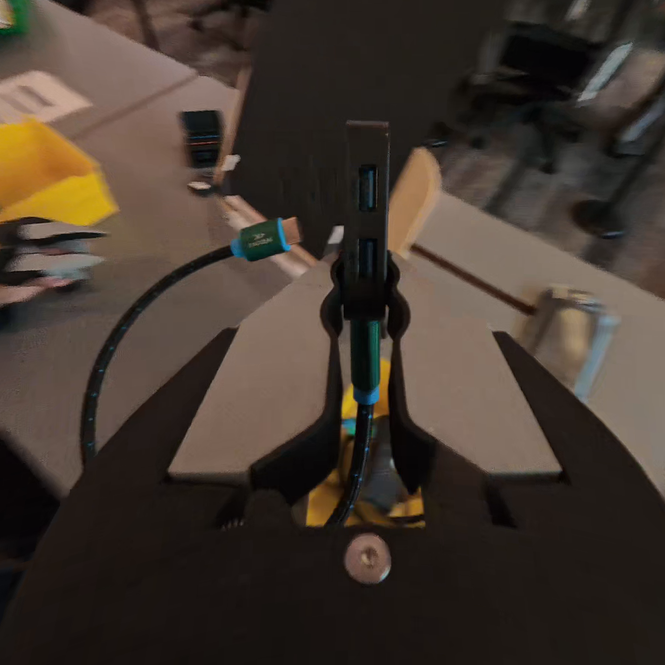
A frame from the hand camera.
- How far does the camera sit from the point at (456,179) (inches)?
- 74.5 in
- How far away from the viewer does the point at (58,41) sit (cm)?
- 103.9 cm
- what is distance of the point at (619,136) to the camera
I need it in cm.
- 194.1 cm
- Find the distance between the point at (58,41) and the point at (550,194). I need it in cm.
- 203.2 cm
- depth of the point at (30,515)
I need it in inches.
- 25.9 in
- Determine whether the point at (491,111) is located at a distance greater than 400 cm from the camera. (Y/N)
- N
